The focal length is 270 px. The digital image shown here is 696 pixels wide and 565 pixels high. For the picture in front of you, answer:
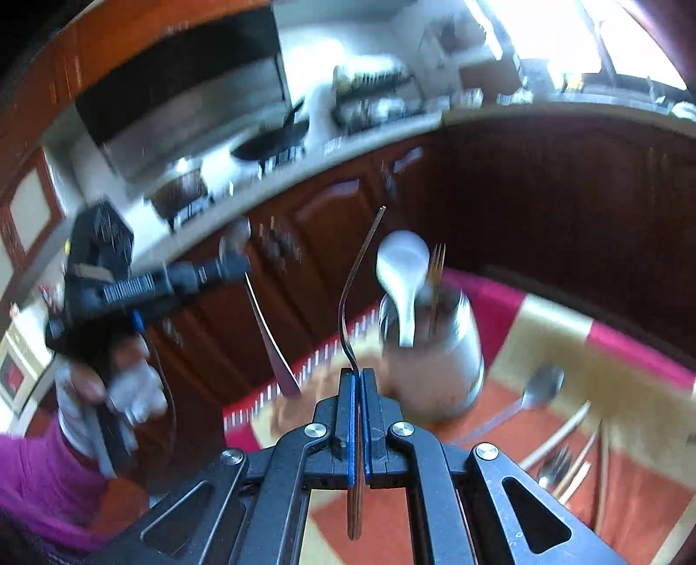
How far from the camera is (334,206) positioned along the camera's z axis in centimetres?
77.9

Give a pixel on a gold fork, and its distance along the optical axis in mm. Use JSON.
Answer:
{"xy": [436, 278], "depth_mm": 257}

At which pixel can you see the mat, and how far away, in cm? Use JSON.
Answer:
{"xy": [566, 339], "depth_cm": 21.7}

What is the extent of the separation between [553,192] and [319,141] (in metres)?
1.094

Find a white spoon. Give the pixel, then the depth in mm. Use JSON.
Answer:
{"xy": [403, 278], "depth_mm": 265}

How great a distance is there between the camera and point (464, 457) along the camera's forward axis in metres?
0.068

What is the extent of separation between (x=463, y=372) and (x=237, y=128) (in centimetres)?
129.5

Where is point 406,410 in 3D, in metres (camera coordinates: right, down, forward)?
(0.063, 0.114, 0.282)

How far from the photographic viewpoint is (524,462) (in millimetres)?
184

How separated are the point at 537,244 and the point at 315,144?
112.9 centimetres

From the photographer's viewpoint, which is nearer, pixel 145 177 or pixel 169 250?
pixel 169 250

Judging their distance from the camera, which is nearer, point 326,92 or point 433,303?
point 433,303

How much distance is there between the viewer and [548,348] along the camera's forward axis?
23.3 cm

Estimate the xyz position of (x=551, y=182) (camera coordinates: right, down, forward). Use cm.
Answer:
(65.6, -41.3, 62.0)

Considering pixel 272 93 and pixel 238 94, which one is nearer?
pixel 238 94

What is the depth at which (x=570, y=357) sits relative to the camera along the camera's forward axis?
209 mm

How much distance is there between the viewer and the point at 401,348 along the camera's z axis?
222 millimetres

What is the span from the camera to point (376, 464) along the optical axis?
0.225ft

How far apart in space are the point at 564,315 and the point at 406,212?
30.22 inches

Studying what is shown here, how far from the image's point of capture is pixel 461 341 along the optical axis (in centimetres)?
21.5

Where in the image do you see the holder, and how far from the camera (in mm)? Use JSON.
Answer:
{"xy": [435, 361], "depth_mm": 216}
